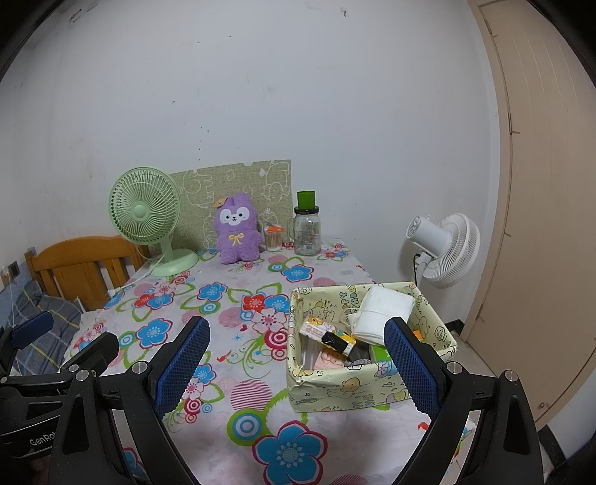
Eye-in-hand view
The range from the camera to the spot at column 331, row 253 is seventy centimetres.
In camera coordinates, the spot at column 406, row 297 has a depth of twenty-nine centimetres.
Judging by eye, the spot at column 224, row 80 is fifty-seven centimetres from the camera.
The straight-line distance between the spot at column 224, row 80 and the spot at column 331, row 253 is sixty-eight centimetres.
